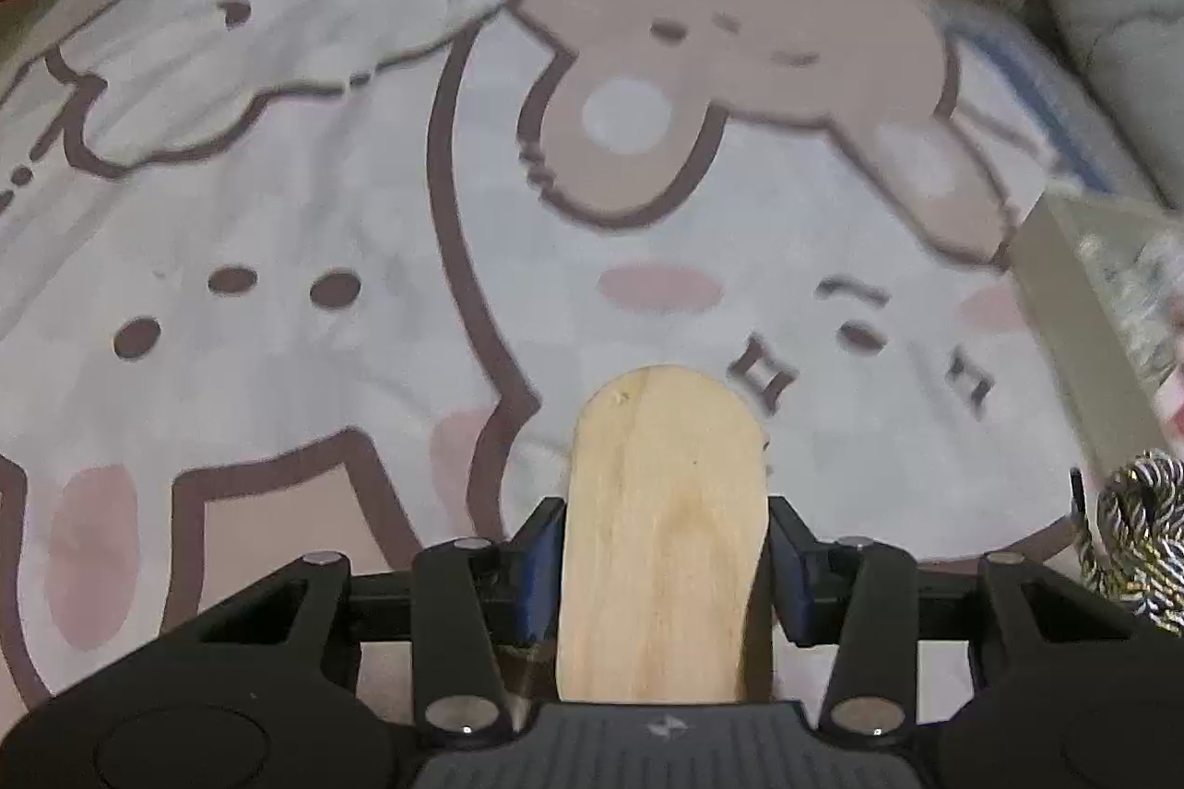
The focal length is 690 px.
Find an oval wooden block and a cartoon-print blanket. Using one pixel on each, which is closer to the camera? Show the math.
Oval wooden block: at (664, 618), depth ~ 11.7 cm
Cartoon-print blanket: at (300, 244), depth ~ 24.2 cm
Compare the depths: 11.7 < 24.2
Closer: oval wooden block
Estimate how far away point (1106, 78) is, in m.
0.531
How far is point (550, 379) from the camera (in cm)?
23.2
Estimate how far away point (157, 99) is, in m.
0.266
